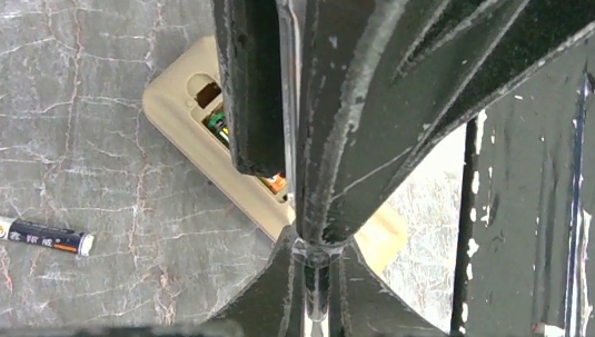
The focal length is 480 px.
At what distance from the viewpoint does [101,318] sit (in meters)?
0.217

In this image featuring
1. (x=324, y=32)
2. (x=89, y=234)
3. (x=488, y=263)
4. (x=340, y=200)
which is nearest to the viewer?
(x=324, y=32)

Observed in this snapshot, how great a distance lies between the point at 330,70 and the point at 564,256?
0.244 m

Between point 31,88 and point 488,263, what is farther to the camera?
point 488,263

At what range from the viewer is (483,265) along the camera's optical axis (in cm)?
24.3

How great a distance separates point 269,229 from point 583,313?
0.174 meters

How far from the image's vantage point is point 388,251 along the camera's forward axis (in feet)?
0.711

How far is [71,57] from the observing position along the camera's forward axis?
0.224 m

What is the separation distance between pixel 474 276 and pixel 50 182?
20.8 centimetres

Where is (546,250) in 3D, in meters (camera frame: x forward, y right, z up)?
(0.248, 0.133, -0.044)

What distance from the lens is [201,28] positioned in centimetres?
23.3

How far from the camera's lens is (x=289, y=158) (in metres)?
0.090

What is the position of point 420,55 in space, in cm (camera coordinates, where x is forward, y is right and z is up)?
(6.2, 1.6, 1.5)

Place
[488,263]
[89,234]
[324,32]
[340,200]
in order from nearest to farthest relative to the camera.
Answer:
[324,32] → [340,200] → [89,234] → [488,263]

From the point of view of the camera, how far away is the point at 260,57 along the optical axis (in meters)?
0.074

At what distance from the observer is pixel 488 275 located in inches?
9.58

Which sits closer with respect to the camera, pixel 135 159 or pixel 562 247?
pixel 135 159

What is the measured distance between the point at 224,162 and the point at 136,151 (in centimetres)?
4.5

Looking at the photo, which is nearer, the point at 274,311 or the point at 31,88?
the point at 274,311

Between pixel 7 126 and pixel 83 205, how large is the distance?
48 mm

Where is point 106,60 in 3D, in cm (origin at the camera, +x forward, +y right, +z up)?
(22.6, -8.7, 4.9)

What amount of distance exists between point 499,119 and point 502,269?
3.12 inches

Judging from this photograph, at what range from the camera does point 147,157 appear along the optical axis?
0.738 ft
